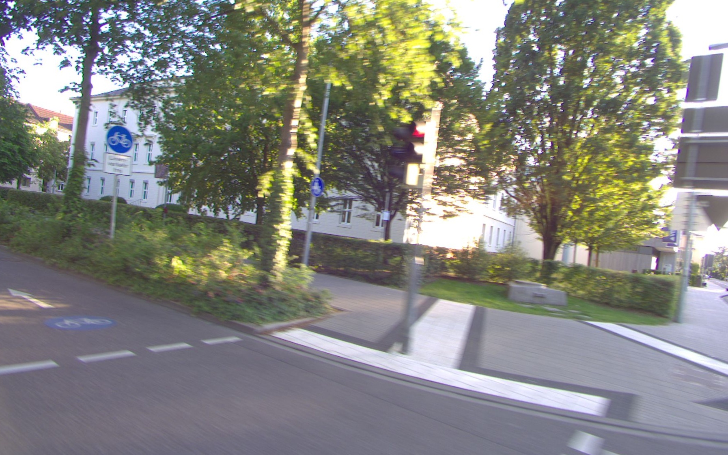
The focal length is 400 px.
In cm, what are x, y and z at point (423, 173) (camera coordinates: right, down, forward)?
(81, -72, 554)

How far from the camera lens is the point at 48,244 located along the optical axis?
9649mm

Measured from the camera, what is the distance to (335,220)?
30.5 meters

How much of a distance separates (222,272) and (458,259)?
10.2 metres

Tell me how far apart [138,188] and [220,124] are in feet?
105

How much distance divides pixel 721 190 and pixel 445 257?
28.6 ft

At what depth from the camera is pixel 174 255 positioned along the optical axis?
986cm

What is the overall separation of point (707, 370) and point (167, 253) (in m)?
10.6

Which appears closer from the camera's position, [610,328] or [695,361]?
[695,361]

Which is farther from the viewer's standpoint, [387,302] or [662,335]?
[662,335]

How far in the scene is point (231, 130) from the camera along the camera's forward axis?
59.9 ft

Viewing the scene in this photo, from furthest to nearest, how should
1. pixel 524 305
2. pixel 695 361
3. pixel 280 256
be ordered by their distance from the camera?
pixel 524 305, pixel 695 361, pixel 280 256

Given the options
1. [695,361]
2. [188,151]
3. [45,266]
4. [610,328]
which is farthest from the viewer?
[188,151]

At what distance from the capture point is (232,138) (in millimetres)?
15893

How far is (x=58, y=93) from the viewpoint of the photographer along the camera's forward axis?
9275 mm

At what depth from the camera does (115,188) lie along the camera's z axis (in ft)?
154

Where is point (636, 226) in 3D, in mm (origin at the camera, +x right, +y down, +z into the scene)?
(17841, -59, 26456)

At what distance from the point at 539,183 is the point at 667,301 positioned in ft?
23.6

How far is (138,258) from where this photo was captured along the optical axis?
761 cm

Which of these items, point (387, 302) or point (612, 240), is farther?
point (612, 240)

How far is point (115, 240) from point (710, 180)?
12.0 metres

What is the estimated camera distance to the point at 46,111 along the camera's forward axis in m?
77.5

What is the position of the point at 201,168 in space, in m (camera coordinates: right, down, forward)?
(-7.29, -2.54, 17.91)
